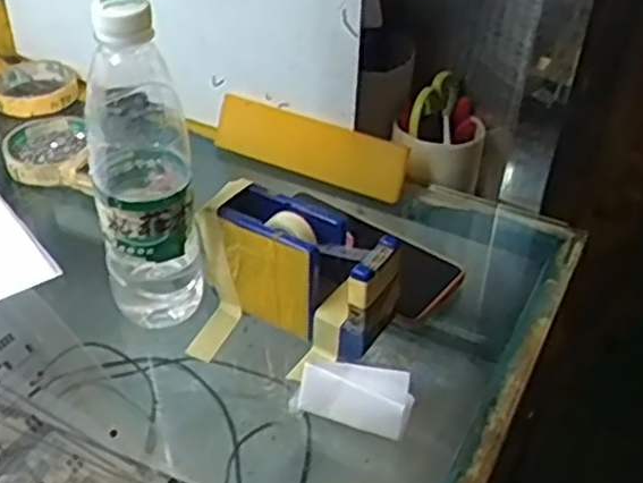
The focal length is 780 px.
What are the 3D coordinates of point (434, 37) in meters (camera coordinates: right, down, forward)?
(0.117, -0.211, 0.805)

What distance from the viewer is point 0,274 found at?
0.59 meters

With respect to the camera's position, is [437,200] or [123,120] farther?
[437,200]

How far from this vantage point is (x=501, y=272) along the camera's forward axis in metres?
0.70

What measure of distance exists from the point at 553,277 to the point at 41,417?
0.39 m

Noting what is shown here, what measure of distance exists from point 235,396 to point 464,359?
0.743ft

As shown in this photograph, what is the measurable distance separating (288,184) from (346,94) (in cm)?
10.7

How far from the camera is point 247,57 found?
707 millimetres

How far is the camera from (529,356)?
1.744ft

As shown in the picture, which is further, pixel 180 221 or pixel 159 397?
pixel 159 397

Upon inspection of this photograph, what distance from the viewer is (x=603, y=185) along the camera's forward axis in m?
1.06

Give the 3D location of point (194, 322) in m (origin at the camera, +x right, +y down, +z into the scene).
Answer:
(-0.123, 0.078, 0.747)

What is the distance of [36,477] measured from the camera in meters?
0.45

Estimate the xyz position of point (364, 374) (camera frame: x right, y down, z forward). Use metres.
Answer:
(0.026, 0.082, 0.475)

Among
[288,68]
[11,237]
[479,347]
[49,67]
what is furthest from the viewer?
[49,67]

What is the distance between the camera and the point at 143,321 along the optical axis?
555mm

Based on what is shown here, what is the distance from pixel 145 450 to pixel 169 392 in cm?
5.9

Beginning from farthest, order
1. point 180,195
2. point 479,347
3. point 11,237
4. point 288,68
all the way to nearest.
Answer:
point 479,347 → point 288,68 → point 11,237 → point 180,195

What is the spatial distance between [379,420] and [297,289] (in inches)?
4.15

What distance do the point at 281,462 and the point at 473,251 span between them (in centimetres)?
25.3

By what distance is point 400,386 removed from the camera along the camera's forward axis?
47.9 cm

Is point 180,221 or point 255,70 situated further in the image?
point 255,70

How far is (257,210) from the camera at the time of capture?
551mm
